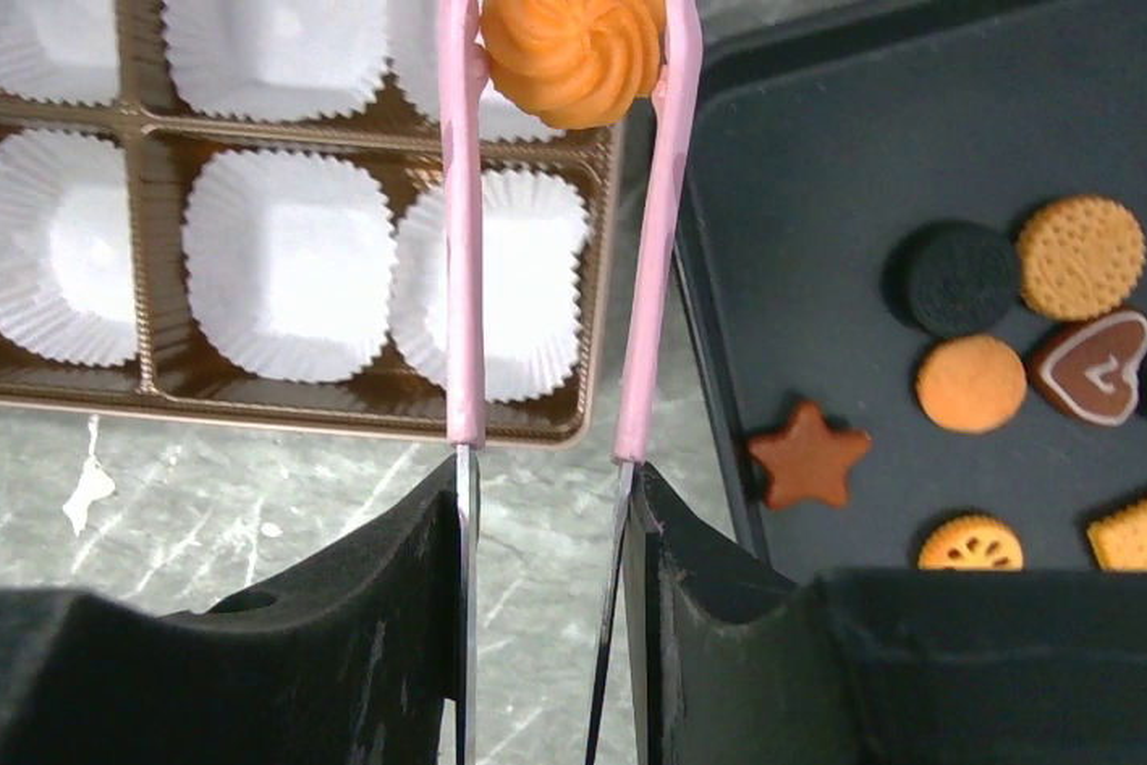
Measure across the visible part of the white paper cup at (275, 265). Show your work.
Real size: about 7.4 cm
Edges: (188, 257), (391, 276)
Apparent size = sqrt((391 - 188)^2 + (276 - 257)^2) = 204 px
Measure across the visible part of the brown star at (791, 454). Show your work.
Real size: about 4.3 cm
Edges: (752, 438), (847, 479)
Apparent size = sqrt((847 - 752)^2 + (479 - 438)^2) = 103 px
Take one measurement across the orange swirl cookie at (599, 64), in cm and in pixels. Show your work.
Real size: about 3.3 cm
Edges: (490, 64), (660, 64)
Apparent size = 660 - 490 = 170 px
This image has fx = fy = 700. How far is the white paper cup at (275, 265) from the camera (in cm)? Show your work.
Depth = focal length * real size / apparent size = 700 * 7.4 / 204 = 25.4 cm
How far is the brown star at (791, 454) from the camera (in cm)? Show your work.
Depth = focal length * real size / apparent size = 700 * 4.3 / 103 = 29.2 cm
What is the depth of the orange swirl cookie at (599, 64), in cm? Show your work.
Depth = focal length * real size / apparent size = 700 * 3.3 / 170 = 13.6 cm
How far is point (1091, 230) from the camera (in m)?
0.270
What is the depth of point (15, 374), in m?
0.258
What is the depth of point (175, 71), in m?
0.238
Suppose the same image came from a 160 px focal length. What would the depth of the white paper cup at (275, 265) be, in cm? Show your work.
Depth = focal length * real size / apparent size = 160 * 7.4 / 204 = 5.8 cm
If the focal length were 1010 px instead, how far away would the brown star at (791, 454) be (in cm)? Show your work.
Depth = focal length * real size / apparent size = 1010 * 4.3 / 103 = 42.2 cm
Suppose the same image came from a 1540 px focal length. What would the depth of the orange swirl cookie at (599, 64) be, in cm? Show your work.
Depth = focal length * real size / apparent size = 1540 * 3.3 / 170 = 29.9 cm
